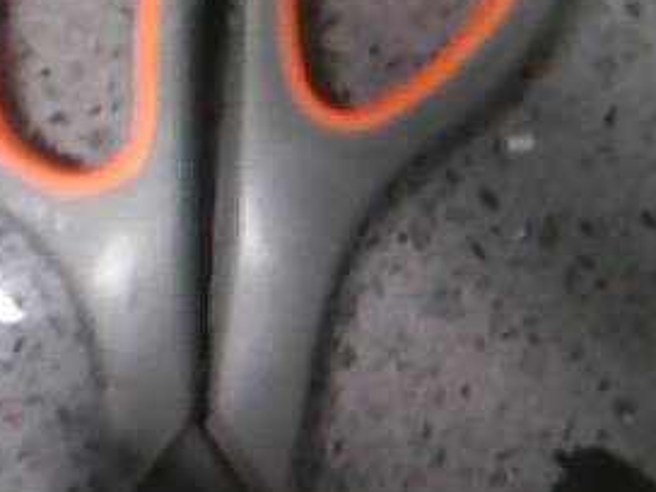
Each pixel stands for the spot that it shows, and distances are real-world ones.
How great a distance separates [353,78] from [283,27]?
0.047 feet

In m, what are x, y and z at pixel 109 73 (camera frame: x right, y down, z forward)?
(-0.028, -0.022, 0.150)

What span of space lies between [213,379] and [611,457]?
0.051 m

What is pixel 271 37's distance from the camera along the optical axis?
0.142 metres

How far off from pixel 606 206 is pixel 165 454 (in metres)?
0.066

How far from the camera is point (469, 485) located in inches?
6.19

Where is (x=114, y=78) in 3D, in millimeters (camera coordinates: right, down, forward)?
(-27, -22, 150)

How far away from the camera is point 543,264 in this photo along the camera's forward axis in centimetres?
15.7

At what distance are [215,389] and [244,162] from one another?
28 millimetres

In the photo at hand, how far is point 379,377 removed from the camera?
0.155 meters

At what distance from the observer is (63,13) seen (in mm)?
149

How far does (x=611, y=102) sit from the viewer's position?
15.7cm

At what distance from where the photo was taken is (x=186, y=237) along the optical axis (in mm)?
143

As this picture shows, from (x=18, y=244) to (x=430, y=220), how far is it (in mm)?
54

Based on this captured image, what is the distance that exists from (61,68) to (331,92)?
3.5 cm

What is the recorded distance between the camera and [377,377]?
15.5cm

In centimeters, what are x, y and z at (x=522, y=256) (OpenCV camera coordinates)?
(2.5, 0.1, 15.7)

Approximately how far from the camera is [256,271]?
0.144m
